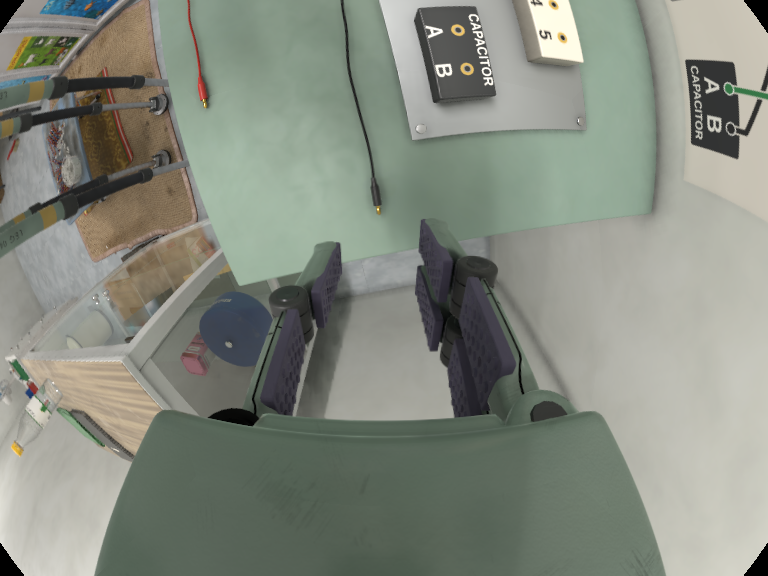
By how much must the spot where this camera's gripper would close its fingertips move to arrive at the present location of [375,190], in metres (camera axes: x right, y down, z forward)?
(-0.006, -0.083, 0.115)

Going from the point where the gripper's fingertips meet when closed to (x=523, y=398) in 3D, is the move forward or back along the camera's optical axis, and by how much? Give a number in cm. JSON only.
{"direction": "back", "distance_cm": 8.6}

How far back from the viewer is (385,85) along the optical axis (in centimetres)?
20.0

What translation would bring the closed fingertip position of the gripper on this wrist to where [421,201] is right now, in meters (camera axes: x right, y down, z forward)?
(0.038, -0.077, 0.129)

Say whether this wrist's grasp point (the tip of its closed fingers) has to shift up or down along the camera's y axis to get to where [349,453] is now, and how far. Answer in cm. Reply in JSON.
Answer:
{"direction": "down", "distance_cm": 2.9}

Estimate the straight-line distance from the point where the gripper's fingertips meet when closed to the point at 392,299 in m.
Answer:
1.026

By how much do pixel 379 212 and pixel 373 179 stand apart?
33 millimetres

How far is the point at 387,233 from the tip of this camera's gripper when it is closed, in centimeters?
15.4

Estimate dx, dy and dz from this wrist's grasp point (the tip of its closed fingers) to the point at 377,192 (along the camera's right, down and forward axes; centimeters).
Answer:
(-0.4, -8.2, 11.7)

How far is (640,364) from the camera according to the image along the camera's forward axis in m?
0.311

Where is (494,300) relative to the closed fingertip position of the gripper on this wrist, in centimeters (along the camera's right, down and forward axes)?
(3.3, 1.0, -5.7)

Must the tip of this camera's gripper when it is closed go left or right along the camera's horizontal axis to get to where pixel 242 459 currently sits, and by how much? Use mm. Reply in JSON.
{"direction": "left", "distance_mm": 18}

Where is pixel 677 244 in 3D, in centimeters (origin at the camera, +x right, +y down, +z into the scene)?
(38.6, -5.7, 21.4)

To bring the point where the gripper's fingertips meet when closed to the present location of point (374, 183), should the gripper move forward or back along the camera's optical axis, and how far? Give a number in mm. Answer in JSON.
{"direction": "forward", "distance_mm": 113}

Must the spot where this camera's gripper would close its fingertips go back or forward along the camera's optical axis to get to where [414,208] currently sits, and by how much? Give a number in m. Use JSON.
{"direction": "forward", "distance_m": 0.133}

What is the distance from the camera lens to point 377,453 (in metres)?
0.034

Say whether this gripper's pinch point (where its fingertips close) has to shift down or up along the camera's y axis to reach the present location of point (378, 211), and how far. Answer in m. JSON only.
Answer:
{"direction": "up", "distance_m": 0.066}

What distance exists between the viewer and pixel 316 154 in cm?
23.3
